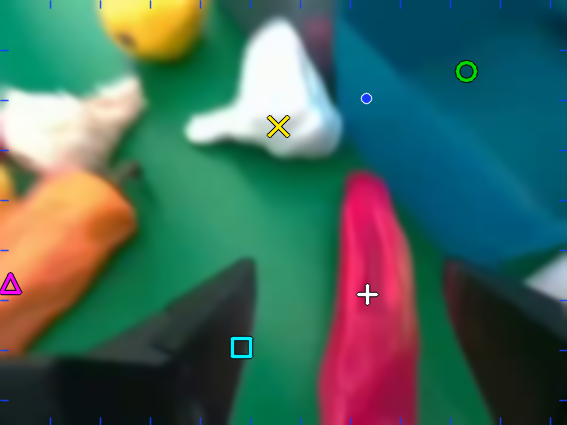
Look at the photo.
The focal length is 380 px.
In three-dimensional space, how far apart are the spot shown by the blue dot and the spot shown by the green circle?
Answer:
11.4 cm
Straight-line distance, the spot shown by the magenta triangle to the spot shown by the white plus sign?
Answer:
12.6 cm
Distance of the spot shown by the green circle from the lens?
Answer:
23.7 cm
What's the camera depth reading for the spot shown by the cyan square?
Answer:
9.2 cm
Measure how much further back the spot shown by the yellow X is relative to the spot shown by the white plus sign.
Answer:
4.9 cm
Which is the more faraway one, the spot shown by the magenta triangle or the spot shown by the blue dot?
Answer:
the spot shown by the blue dot
